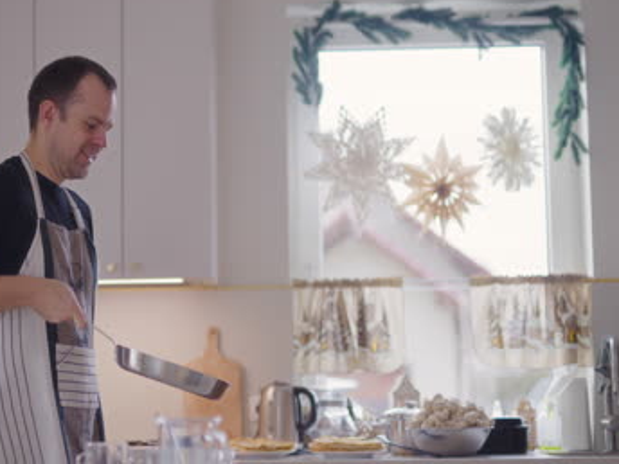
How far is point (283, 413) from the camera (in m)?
3.855
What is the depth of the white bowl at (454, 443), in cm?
354.3
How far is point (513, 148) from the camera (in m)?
4.305
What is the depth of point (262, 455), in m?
3.629
